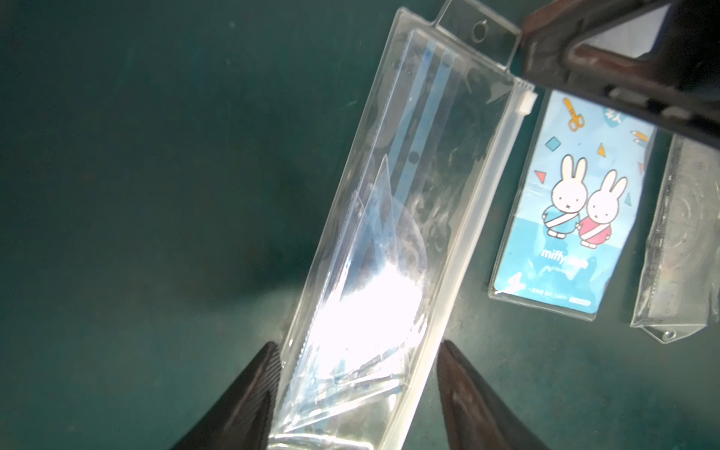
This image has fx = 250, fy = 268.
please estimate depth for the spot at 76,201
10.7 cm
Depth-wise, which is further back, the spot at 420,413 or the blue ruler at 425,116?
The spot at 420,413
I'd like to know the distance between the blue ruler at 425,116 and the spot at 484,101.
3.7 cm
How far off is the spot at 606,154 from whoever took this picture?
15.1 cm
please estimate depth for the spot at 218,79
11.3 cm
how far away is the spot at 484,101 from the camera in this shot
14.1 cm
